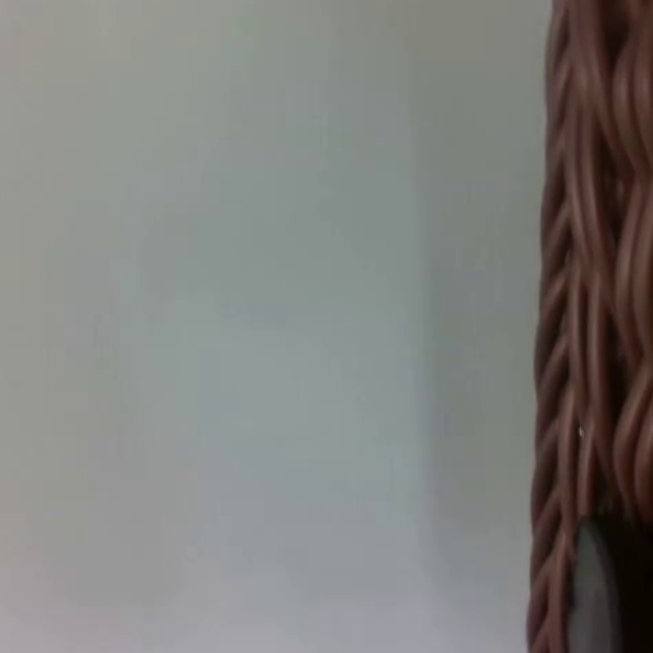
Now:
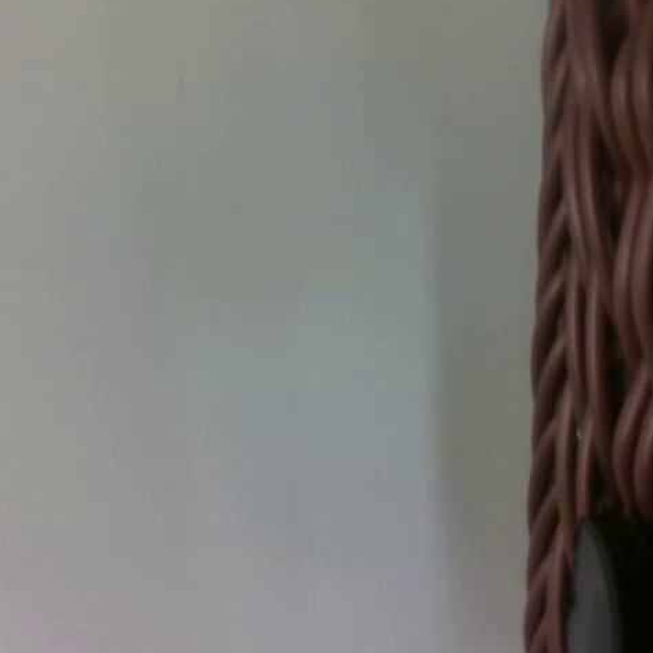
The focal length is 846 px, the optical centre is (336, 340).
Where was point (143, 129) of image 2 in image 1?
[165, 479]
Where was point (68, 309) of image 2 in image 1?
[98, 637]
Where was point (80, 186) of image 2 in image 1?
[112, 534]
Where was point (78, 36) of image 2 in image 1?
[114, 416]
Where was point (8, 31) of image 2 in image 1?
[57, 421]
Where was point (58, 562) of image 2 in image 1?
out of view
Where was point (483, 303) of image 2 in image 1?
[458, 583]
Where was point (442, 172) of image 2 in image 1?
[419, 479]
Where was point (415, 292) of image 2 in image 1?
[398, 581]
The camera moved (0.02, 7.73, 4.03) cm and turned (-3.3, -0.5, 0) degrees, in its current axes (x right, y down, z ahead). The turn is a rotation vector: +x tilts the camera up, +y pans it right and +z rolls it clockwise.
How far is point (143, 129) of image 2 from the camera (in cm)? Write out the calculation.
In image 1: (165, 479)
Lens distortion: small
Corrected for the turn = (165, 479) rotated by (3.3, 0.5, 0) degrees = (174, 429)
Disparity in y = 429 - 129 = 300 px
Pixels from centre = 429 - 340 = 89 px
Depth = (focal length * move down - pixels from centre * move ahead) / disparity = (846 * 7.73 - 89 * 4.03) / 300 = (6539.58 - 358.67) / 300 = 6180.91 / 300 = 20.6 cm
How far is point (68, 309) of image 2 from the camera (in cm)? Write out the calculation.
In image 1: (98, 637)
Lens distortion: small
Corrected for the turn = (98, 637) rotated by (3.3, 0.5, 0) degrees = (110, 583)
Disparity in y = 583 - 309 = 274 px
Pixels from centre = 583 - 340 = 243 px
Depth = (focal length * move down - pixels from centre * move ahead) / disparity = (846 * 7.73 - 243 * 4.03) / 274 = (6539.58 - 979.29) / 274 = 5560.29 / 274 = 20.3 cm
